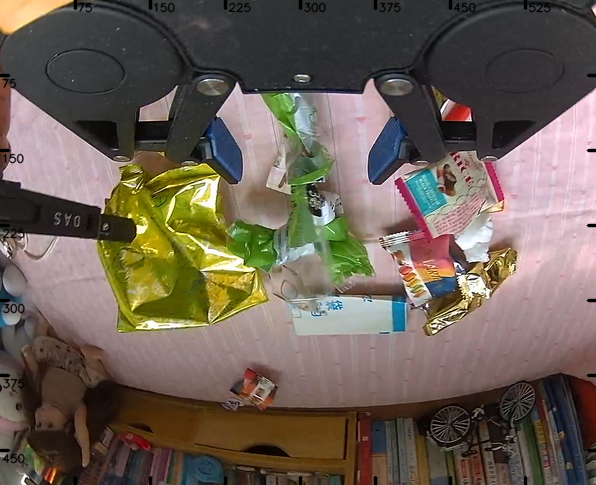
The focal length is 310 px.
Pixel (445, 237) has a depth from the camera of 0.232 meters.
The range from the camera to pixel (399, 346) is 0.337 meters.
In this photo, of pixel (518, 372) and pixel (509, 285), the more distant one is pixel (518, 372).
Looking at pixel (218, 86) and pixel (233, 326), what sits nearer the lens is pixel (218, 86).
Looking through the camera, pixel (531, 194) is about 0.223 meters away.
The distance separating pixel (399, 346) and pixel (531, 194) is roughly 0.221 meters.
